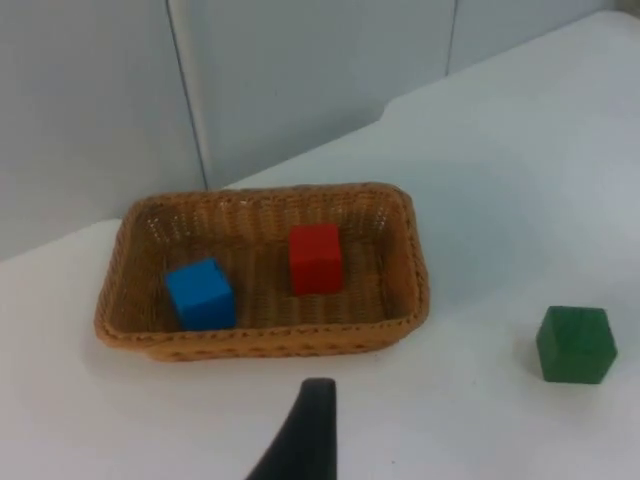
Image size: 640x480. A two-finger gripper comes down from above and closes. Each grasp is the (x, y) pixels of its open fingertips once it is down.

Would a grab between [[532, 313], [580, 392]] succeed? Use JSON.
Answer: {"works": true}

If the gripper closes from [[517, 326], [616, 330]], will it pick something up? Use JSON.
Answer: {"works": true}

